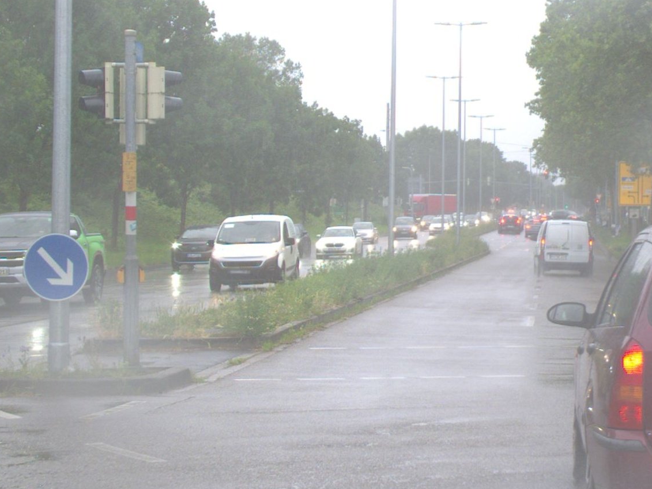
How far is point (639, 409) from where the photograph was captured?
24.1 feet

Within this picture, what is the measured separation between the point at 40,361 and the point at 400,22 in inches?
171

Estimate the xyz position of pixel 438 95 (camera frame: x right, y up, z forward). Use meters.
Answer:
(1.01, 1.33, 17.67)

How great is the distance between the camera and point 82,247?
57.7ft

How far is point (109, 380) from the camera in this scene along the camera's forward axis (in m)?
17.0

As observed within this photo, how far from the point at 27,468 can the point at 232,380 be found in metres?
1.95

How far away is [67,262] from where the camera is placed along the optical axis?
17.6 metres

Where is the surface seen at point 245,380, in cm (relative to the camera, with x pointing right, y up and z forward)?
(-71, -121, 1773)

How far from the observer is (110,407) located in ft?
57.5

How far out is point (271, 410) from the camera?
15391 mm

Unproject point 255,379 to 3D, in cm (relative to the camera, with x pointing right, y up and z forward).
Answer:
(-65, -125, 1850)

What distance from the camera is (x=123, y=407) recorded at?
17.4 metres

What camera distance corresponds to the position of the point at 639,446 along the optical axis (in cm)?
735

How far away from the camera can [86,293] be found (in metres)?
17.6
